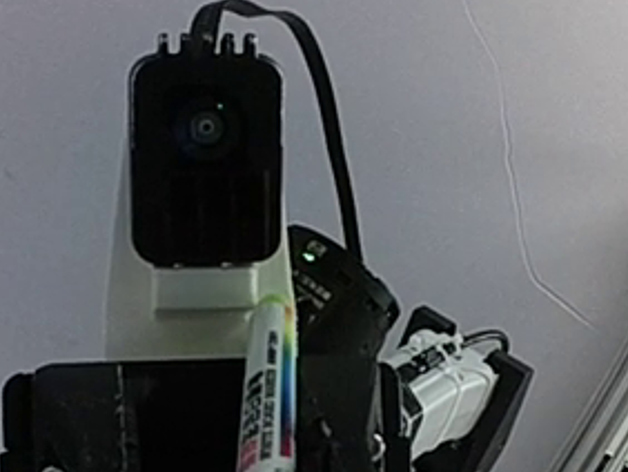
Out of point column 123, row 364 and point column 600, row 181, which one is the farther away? point column 600, row 181
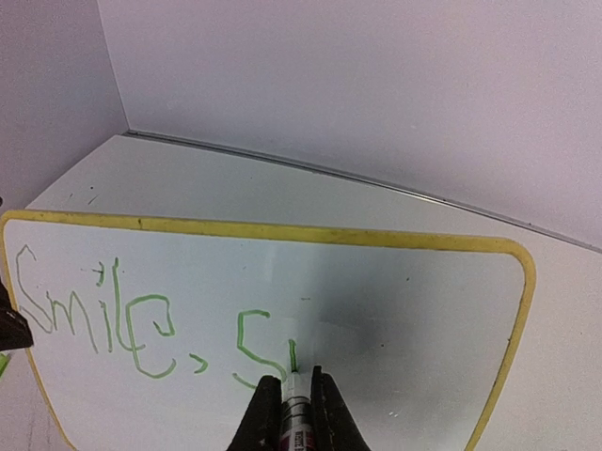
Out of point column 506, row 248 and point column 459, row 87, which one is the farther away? point column 459, row 87
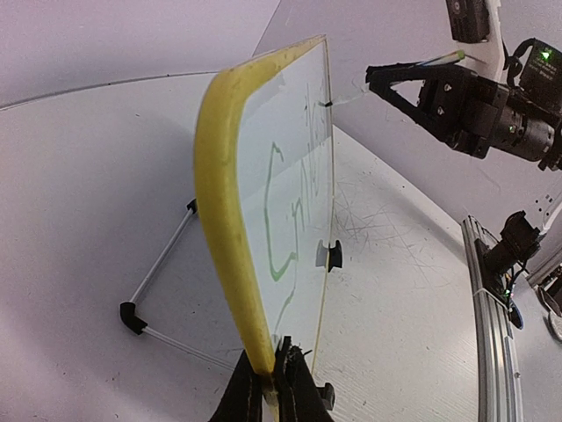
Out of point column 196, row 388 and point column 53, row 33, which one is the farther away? point column 53, row 33
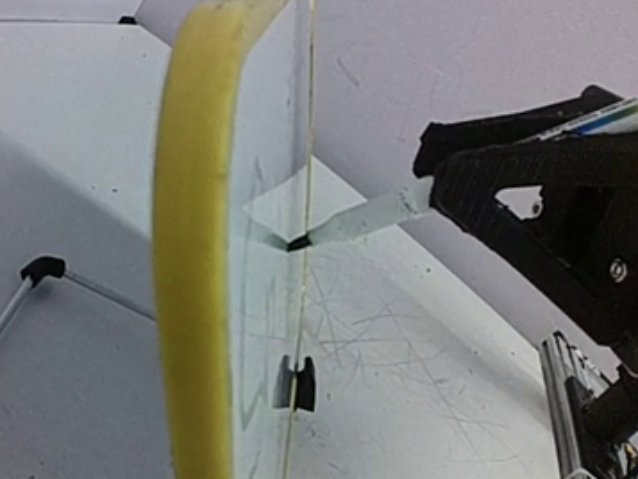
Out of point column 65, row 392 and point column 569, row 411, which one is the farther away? point column 569, row 411
